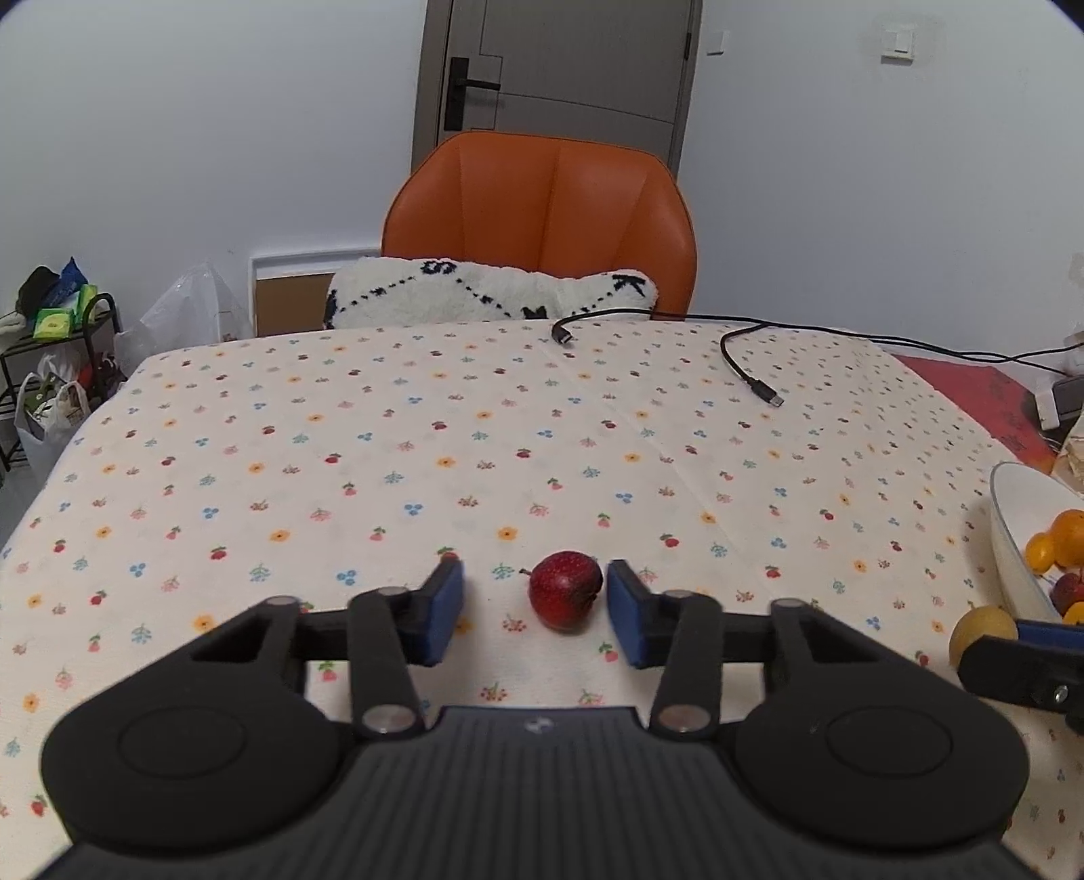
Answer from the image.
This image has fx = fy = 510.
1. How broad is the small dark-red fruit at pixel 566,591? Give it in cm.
It measures about 2.3 cm.
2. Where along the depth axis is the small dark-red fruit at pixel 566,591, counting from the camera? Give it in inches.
5.9 in.
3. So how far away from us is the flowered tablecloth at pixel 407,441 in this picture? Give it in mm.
The depth is 236 mm.
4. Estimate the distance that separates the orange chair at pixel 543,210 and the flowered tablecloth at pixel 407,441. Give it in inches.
25.3 in
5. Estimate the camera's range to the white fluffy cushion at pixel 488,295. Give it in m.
0.673 m.
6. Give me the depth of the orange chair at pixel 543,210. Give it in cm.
Somewhere near 74.7 cm.
